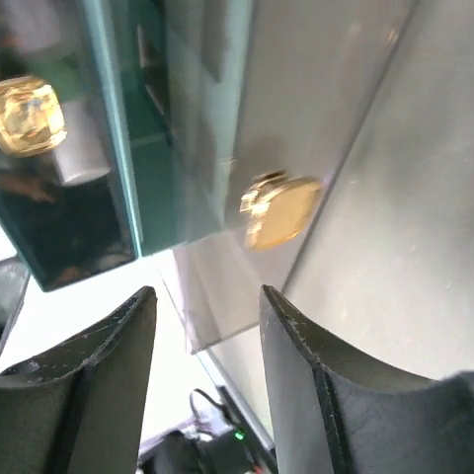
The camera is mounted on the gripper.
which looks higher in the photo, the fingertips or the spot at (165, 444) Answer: the fingertips
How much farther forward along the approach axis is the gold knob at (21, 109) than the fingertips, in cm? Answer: 7.6 centimeters
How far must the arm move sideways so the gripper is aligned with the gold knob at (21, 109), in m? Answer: left 0.084 meters
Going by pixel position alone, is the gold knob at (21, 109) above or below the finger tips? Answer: above
